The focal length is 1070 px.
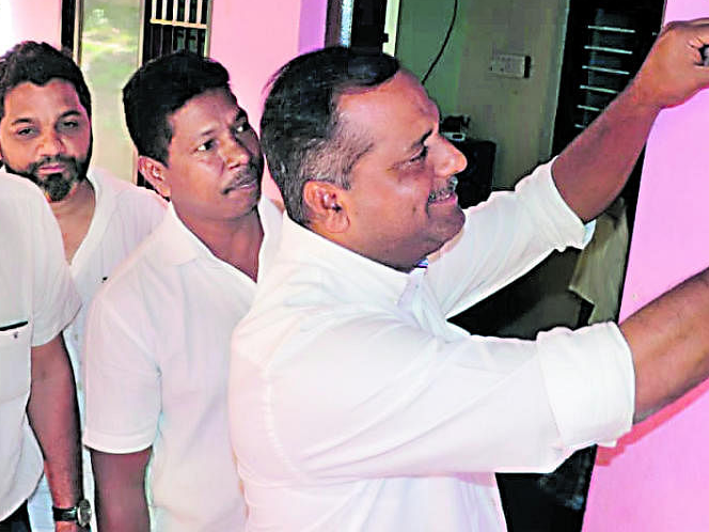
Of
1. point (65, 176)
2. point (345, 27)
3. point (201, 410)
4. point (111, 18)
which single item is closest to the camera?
point (201, 410)

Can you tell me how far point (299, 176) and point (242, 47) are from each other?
2.15m

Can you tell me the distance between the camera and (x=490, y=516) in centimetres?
159

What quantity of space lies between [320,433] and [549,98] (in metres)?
3.68

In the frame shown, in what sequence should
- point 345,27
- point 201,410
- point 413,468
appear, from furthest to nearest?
point 345,27, point 201,410, point 413,468

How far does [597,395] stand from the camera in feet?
3.85

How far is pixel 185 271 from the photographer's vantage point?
1.91 metres

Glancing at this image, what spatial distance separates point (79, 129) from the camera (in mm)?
2545

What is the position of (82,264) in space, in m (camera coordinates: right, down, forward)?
(-0.62, 0.00, 2.43)

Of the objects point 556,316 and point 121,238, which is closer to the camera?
point 121,238

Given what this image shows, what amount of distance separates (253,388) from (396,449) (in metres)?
0.22

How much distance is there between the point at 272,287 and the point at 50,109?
127 centimetres

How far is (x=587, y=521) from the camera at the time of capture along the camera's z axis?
2.19 m

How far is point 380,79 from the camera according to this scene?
4.76ft

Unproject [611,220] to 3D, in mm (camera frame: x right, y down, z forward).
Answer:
(968, -171, 4100)

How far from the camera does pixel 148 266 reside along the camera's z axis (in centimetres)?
189

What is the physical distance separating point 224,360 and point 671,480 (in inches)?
32.9

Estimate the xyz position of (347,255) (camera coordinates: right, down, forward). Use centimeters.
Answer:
(-1, -1, 145)

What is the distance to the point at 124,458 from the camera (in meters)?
1.85

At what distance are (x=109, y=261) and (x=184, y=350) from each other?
68 centimetres

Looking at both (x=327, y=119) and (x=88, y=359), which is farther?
(x=88, y=359)

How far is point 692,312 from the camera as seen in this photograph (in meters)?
1.19

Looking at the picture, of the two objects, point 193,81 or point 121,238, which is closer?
point 193,81
